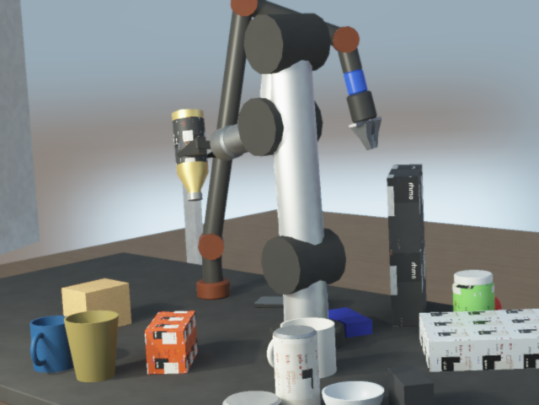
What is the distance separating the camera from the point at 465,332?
1.872m

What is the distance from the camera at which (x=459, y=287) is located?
2027 millimetres

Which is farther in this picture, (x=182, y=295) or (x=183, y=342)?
(x=182, y=295)

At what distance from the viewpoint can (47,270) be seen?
2.848 metres

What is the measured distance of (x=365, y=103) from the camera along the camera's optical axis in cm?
240.0

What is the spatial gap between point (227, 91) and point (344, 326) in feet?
2.031

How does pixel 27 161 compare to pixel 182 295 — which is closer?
pixel 182 295

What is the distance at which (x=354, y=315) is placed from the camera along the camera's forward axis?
211.9 centimetres

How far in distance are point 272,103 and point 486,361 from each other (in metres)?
0.569

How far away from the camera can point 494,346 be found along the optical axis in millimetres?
1822

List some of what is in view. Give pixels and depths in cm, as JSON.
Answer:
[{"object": "box", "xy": [406, 244], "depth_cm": 210.3}]

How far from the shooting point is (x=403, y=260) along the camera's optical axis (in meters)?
2.108

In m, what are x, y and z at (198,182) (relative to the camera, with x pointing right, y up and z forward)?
(-0.140, 0.039, 2.201)

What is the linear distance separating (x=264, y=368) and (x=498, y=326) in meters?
0.402

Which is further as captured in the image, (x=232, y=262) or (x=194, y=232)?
(x=232, y=262)

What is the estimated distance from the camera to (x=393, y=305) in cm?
212.4

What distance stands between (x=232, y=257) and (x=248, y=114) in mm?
4657

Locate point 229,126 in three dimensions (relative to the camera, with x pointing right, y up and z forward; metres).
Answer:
(-0.075, 0.142, 2.110)
